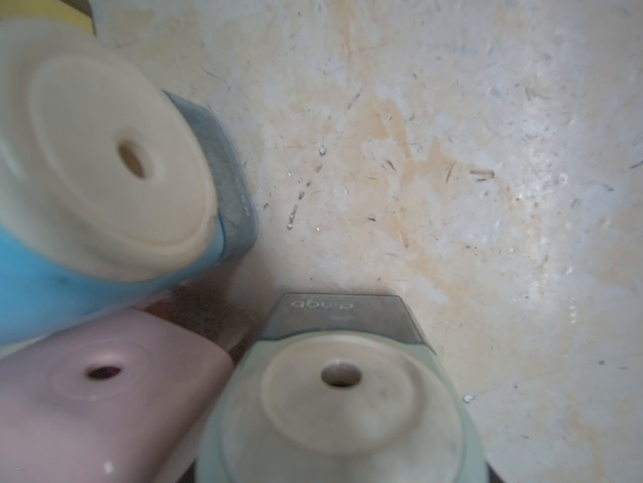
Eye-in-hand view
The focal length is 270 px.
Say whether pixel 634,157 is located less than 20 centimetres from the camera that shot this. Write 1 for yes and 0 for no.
1

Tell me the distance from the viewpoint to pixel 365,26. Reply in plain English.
Its depth is about 10.1 centimetres.

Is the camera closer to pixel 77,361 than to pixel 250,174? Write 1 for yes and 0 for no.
1

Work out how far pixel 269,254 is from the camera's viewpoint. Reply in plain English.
It's about 12.4 centimetres away.

